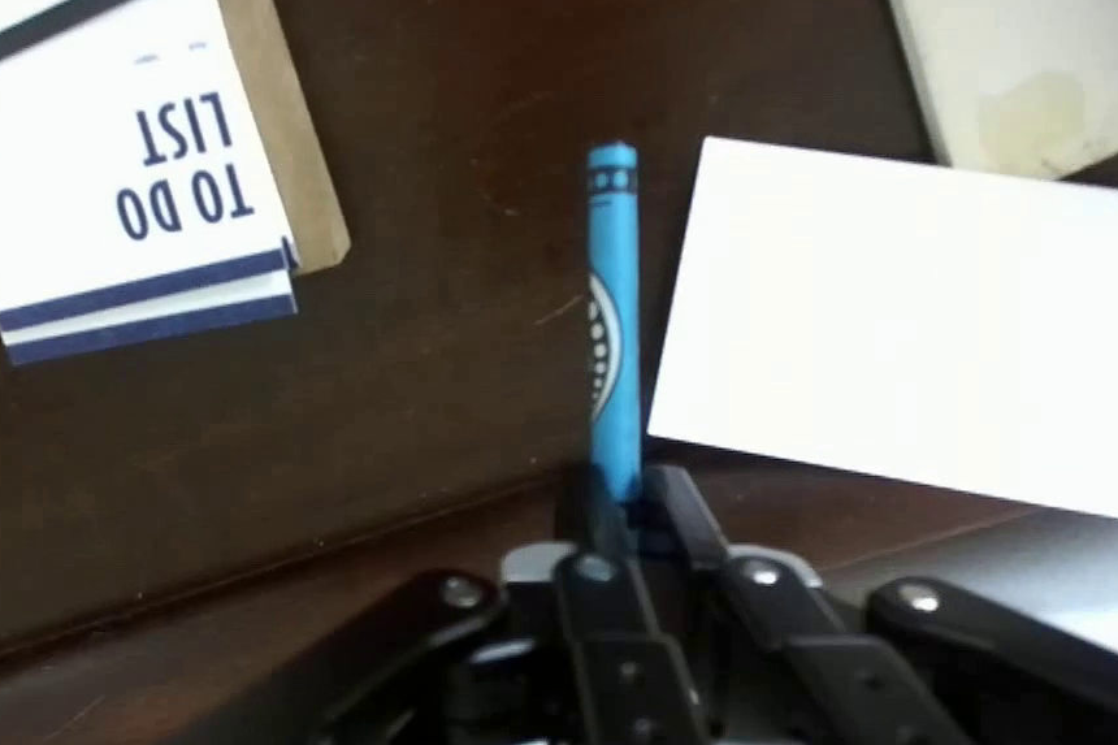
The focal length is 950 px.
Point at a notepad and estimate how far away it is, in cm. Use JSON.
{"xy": [984, 333], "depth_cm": 21.7}
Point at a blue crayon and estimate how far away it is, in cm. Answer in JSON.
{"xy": [614, 209], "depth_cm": 16.7}
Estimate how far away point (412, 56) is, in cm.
21.3
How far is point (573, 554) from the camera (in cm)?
13.3
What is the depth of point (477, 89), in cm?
21.5
